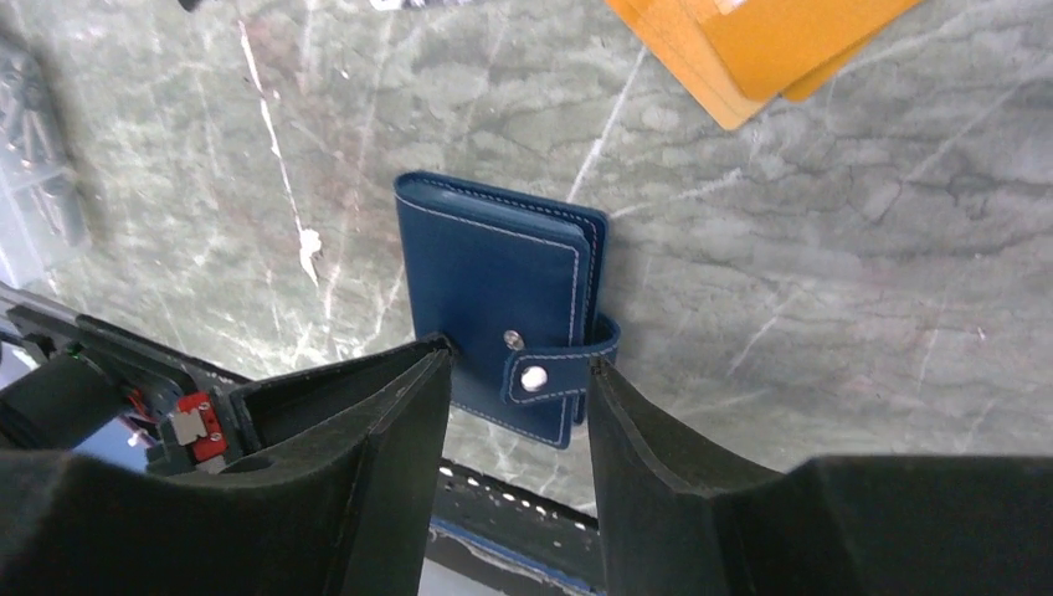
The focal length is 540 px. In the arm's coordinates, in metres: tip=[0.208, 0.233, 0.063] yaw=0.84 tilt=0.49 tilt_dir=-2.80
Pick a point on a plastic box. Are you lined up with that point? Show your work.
Plastic box: at (41, 217)
Spot straight below the gripper: (567, 290)
Error right in the image: about -0.300 m
Error up in the image: about -0.035 m (measured in the arm's xy plane; from this camera angle, the point appears above the landing spot)
Image right, in the arm's axes = (cos(yaw), sin(yaw)) = (cos(0.84), sin(0.84)) = (0.667, 0.745)
Image up, in the arm's axes = (-sin(yaw), cos(yaw)) = (-0.745, 0.667)
Move = error right * image right + error up * image up = -0.300 * (0.667, 0.745) + (-0.035) * (-0.745, 0.667) = (-0.174, -0.247) m
Target = tip + move = (0.208, 0.233) + (-0.174, -0.247) = (0.034, -0.014) m
Distance to move = sqrt((-0.174)^2 + (-0.247)^2) = 0.302 m
Lined up (within 0.02 m)? 0.302 >= 0.02, so no
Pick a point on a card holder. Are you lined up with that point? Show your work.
Card holder: at (502, 247)
Spot straight below the gripper: (567, 290)
Error right in the image: about -0.023 m
Error up in the image: about 0.010 m
Image right, in the arm's axes = (cos(yaw), sin(yaw)) = (cos(0.84), sin(0.84)) = (0.667, 0.745)
Image up, in the arm's axes = (-sin(yaw), cos(yaw)) = (-0.745, 0.667)
Move = error right * image right + error up * image up = -0.023 * (0.667, 0.745) + 0.010 * (-0.745, 0.667) = (-0.023, -0.010) m
Target = tip + move = (0.208, 0.233) + (-0.023, -0.010) = (0.185, 0.223) m
Distance to move = sqrt((-0.023)^2 + (-0.010)^2) = 0.025 m
Lined up (within 0.02 m)? 0.025 >= 0.02, so no
